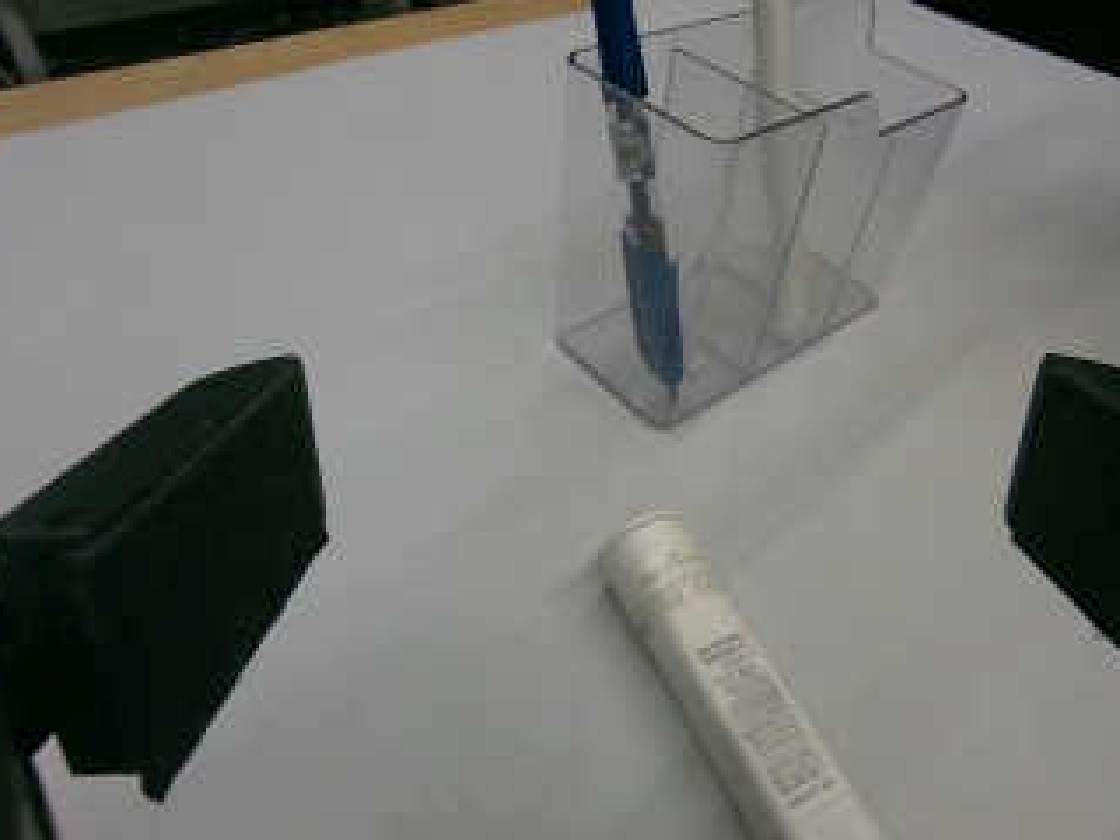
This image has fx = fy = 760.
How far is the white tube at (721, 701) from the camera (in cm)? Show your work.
Real size ≈ 2.3 cm
Edge pixels: (690, 722), (773, 669)
Apparent size = √((773 - 690)² + (722 - 669)²) = 98 px
Distance = focal length × real size / apparent size = 760 × 2.3 / 98 = 17.8 cm
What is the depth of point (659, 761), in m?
0.18
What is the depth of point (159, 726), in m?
0.06
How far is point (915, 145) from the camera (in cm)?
24.4
